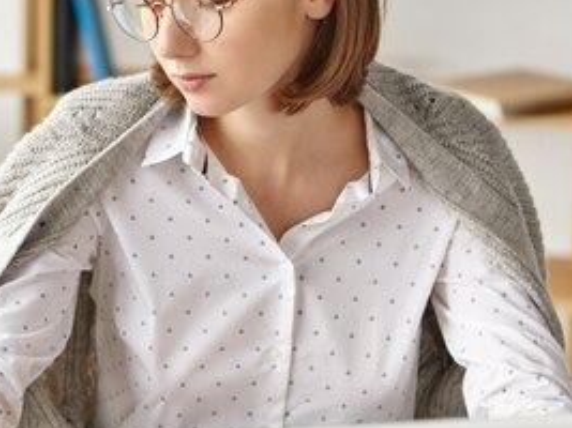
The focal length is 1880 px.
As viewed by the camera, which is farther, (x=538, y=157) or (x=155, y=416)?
(x=538, y=157)

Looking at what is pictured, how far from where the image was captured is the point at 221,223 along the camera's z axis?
1.80 m

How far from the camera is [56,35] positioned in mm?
3772

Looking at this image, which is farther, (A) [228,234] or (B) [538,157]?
(B) [538,157]

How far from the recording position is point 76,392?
183 cm

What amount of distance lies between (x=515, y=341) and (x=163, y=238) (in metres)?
0.35

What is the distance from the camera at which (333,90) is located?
1743 mm

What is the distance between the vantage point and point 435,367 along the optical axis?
6.14ft

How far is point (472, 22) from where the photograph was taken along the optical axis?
396 centimetres

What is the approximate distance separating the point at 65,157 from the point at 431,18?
89.4 inches

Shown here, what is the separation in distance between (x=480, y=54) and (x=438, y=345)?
2.18 m

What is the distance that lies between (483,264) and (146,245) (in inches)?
12.7

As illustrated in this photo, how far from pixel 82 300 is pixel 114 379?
0.28 feet

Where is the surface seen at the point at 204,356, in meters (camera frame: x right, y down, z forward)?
(-0.08, 0.14, 1.82)

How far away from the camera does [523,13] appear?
3.95 metres

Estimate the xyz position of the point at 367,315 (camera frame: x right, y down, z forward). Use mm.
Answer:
(78, 98, 1823)

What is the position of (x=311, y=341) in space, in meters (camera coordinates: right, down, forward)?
(0.02, 0.12, 1.81)

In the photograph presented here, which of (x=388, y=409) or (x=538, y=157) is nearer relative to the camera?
(x=388, y=409)

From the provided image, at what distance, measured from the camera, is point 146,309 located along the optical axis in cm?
181

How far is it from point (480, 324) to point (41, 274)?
1.36 feet

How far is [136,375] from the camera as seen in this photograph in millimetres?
1833
